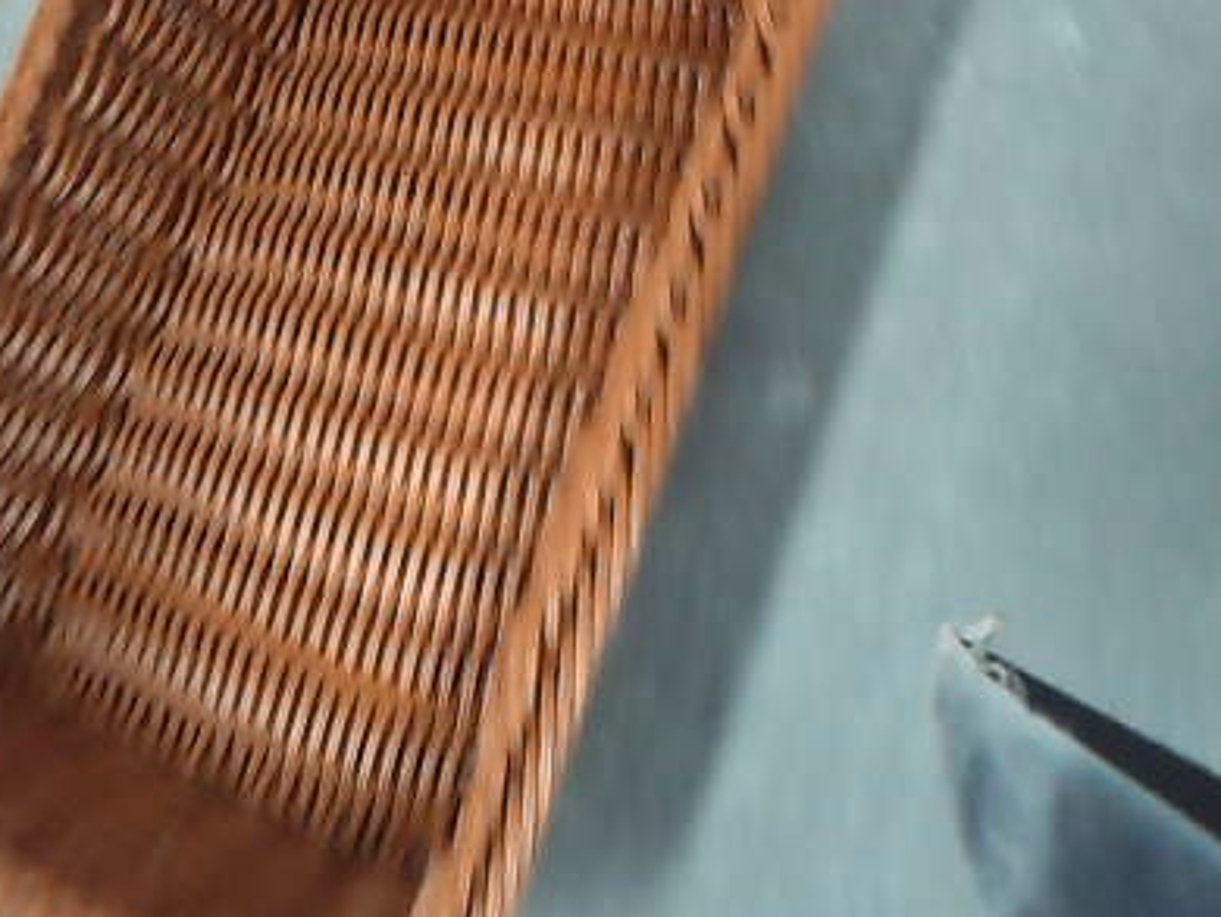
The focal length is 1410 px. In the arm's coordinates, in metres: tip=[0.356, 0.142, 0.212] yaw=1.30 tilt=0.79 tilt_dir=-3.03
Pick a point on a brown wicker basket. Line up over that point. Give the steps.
Brown wicker basket: at (261, 445)
Spot straight below the gripper: (789, 802)
Error right in the picture ≈ -0.124 m
Error up in the picture ≈ 0.088 m
Picture right, in the arm's axes = (cos(yaw), sin(yaw)) = (cos(1.30), sin(1.30)) = (0.267, 0.964)
Picture up, in the arm's axes = (-sin(yaw), cos(yaw)) = (-0.964, 0.267)
Move = error right × picture right + error up × picture up = -0.124 × (0.267, 0.964) + 0.088 × (-0.964, 0.267) = (-0.118, -0.096) m
Target = tip + move = (0.356, 0.142) + (-0.118, -0.096) = (0.238, 0.046) m
Distance to move = √((-0.118)² + (-0.096)²) = 0.152 m
Already lined up (within 0.02 m)? 0.152 ≥ 0.02, so no
